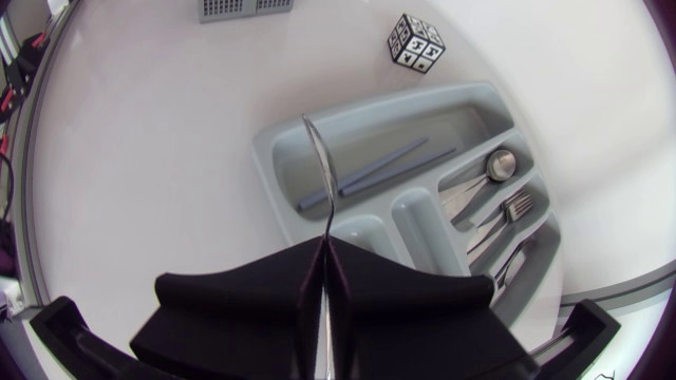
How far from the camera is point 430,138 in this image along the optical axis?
0.28m

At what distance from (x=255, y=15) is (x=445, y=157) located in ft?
1.07

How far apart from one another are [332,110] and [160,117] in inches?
6.78

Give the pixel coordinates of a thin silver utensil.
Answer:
[325,170]

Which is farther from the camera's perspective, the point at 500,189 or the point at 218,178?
the point at 500,189

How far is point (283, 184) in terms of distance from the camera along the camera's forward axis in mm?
203

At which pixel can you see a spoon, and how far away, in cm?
(496, 164), 27.8 cm

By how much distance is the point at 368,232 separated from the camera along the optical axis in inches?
7.39

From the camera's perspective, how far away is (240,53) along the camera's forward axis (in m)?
0.25

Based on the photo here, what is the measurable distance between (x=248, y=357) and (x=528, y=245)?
40.7 centimetres

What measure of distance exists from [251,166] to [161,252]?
0.365 ft

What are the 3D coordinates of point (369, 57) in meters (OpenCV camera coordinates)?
(0.058, -0.170, 0.305)

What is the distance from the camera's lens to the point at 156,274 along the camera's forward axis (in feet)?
0.48

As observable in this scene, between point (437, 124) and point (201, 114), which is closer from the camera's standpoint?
point (201, 114)

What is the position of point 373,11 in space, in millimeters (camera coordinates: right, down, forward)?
(86, -319, 373)

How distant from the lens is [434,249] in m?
0.20

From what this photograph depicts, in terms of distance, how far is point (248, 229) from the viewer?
7.27 inches

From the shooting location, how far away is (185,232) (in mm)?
168

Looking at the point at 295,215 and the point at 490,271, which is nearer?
the point at 295,215
